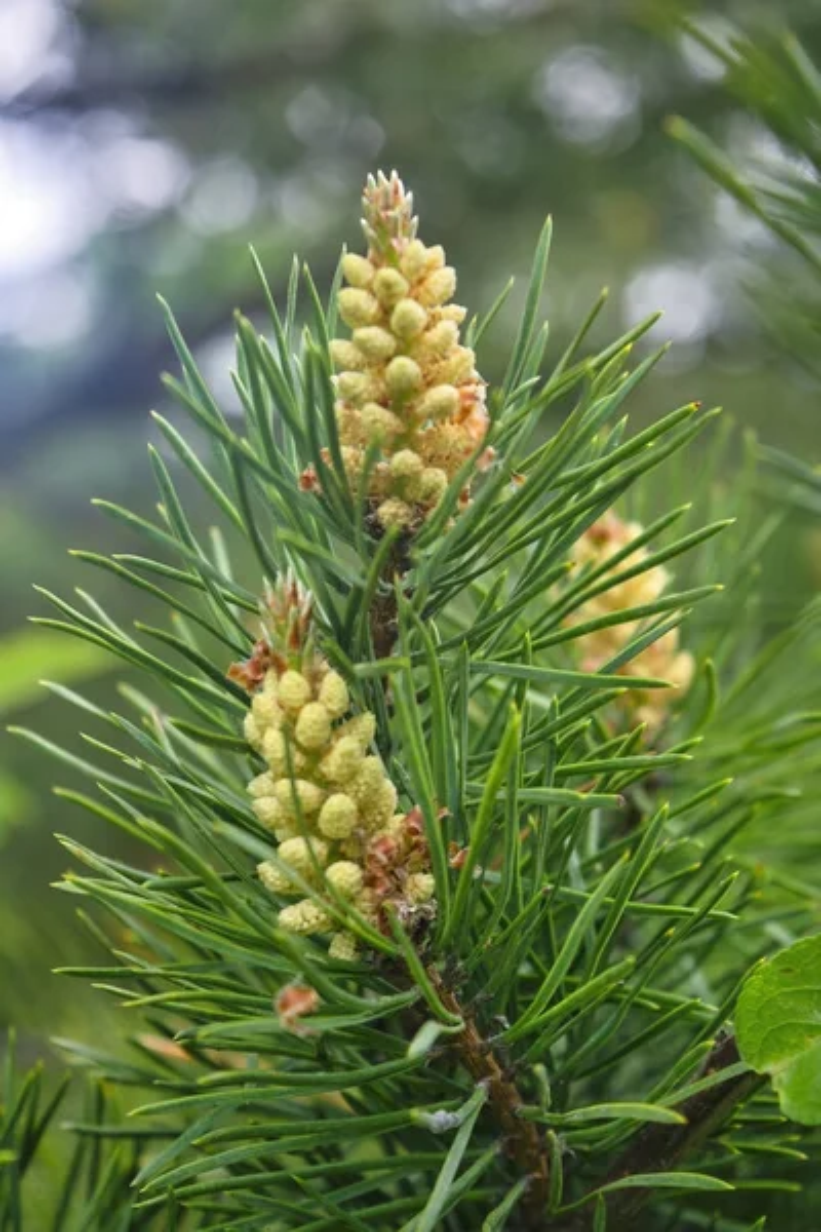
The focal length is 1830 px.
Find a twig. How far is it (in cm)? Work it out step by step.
Pixel: (503, 1109)
Edges: (434, 968), (546, 1226)
Size in pixels = √((546 - 434)² + (1226 - 968)²) = 281 px
Physical size ≈ 3.6 cm
Depth = focal length × physical size / size in pixels = 1830 × 3.6 / 281 = 23.4 cm
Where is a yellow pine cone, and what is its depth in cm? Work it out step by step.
Pixel: (405, 366)
Edges: (388, 177), (417, 522)
Size in pixels = √((417 - 388)² + (522 - 177)²) = 346 px
Physical size ≈ 4.2 cm
Depth = focal length × physical size / size in pixels = 1830 × 4.2 / 346 = 22.2 cm
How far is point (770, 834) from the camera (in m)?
0.31
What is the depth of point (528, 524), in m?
0.23
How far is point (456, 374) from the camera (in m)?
0.23
